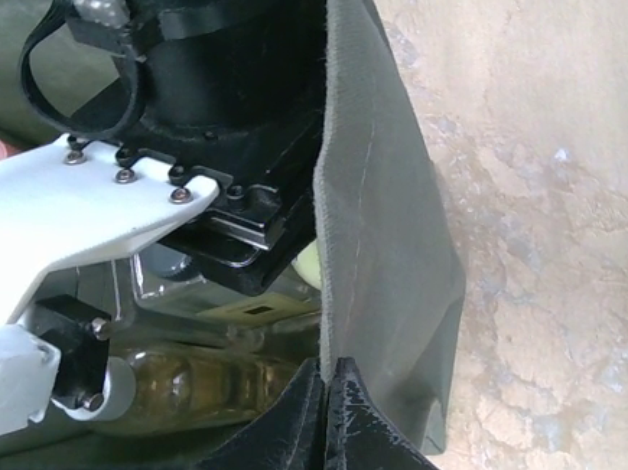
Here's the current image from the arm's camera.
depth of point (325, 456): 86 mm
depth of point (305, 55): 169 mm
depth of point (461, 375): 381 mm
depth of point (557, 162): 396 mm
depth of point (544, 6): 431 mm
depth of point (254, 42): 152 mm
